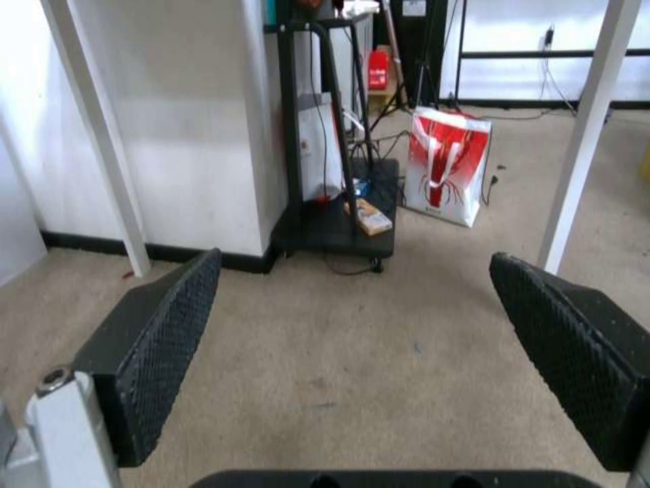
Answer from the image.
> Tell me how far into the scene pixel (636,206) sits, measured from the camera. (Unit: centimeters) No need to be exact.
Around 134 cm
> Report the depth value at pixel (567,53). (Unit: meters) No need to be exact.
Around 2.17 m
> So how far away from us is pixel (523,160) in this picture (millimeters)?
Around 1757 mm
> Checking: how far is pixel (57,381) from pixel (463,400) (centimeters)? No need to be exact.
Around 78 cm
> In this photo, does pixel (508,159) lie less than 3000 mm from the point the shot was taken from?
Yep
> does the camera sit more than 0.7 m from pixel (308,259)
Yep
